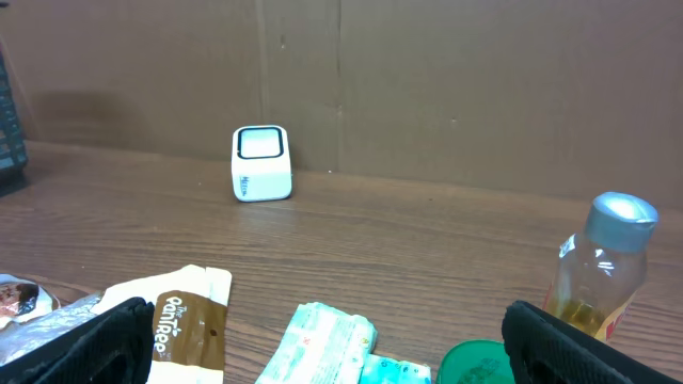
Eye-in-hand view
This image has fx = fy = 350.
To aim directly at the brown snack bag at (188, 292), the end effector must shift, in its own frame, down.
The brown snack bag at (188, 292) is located 10.6 inches from the end effector's fingertips.
